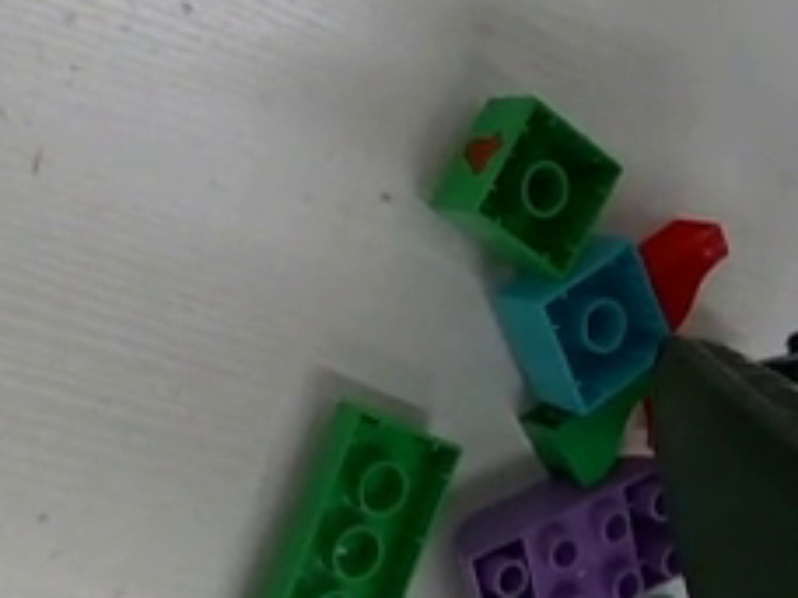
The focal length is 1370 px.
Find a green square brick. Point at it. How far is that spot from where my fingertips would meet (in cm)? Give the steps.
Where the fingertips would meet: at (235, 368), depth ≈ 14.9 cm
Green square brick: at (526, 183), depth ≈ 32.8 cm
Forward = object depth - fingertip depth = 32.8 - 14.9 = 17.9 cm
Right of the fingertips ≈ 6.2 cm
Down from the fingertips ≈ -2.5 cm
Straight-line distance = sqrt(forward^2 + right^2 + down^2) = sqrt(17.9^2 + 6.2^2 + (-2.5)^2) = 19.1 cm
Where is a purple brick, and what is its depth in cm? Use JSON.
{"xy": [554, 557], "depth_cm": 33.5}
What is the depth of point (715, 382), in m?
0.130
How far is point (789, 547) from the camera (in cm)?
11.0
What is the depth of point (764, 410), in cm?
11.7
